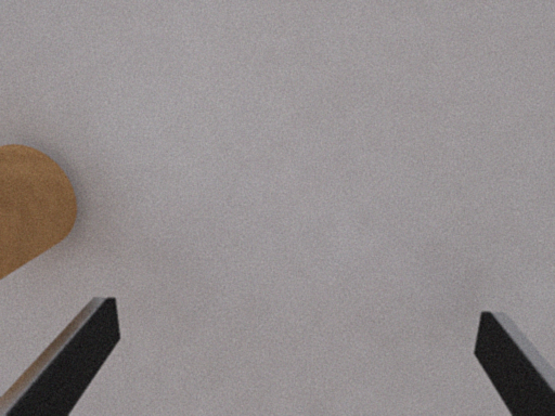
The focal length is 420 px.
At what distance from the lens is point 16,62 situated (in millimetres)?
93

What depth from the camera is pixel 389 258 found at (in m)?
0.10

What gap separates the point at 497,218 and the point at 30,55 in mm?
106

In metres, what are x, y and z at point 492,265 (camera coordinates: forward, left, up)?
(0.093, -0.047, -0.013)

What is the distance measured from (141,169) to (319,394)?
72 millimetres

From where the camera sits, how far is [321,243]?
0.10m

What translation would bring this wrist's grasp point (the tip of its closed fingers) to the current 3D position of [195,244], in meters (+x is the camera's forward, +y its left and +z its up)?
(0.011, 0.023, 0.016)

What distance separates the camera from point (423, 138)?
0.09m

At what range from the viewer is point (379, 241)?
9.5 centimetres

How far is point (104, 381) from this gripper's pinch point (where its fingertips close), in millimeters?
64

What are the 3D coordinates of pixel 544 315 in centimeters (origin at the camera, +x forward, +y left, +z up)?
(9.5, -6.0, -2.4)

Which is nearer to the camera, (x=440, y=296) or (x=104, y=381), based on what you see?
(x=440, y=296)

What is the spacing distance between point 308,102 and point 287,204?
0.074 ft

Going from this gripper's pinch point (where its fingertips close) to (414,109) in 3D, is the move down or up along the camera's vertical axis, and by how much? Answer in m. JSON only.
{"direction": "up", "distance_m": 0.045}

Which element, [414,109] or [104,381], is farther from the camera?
[104,381]

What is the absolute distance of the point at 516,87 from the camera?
0.267 feet

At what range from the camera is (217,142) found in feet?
0.30

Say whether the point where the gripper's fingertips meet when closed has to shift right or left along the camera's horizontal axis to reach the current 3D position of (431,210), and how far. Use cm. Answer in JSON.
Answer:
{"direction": "right", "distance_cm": 3.0}

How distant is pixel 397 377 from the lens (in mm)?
106

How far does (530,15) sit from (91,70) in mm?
88

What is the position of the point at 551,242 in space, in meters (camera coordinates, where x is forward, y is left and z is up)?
(0.090, -0.058, -0.007)

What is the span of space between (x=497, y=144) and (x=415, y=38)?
2.7cm

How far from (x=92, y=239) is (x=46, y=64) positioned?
4.1 cm

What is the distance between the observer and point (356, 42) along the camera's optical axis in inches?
3.26
